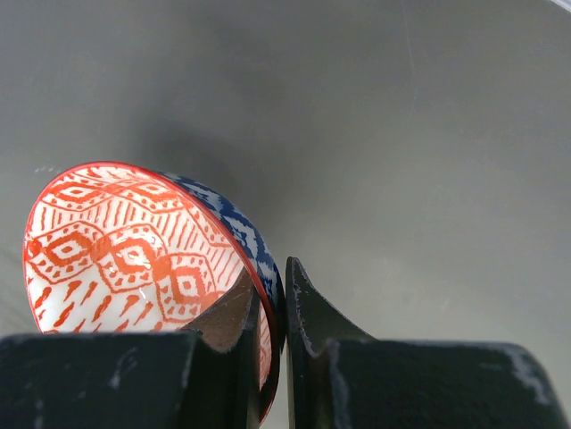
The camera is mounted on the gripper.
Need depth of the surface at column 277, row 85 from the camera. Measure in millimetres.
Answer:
~169 millimetres
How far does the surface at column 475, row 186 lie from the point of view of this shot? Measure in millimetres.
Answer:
~160 millimetres
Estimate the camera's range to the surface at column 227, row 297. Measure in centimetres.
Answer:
~9.9 centimetres
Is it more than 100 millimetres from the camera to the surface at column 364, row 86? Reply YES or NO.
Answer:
YES
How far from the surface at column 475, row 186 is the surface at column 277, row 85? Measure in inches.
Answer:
~4.1 inches
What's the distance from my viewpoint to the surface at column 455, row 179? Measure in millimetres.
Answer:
~161 millimetres
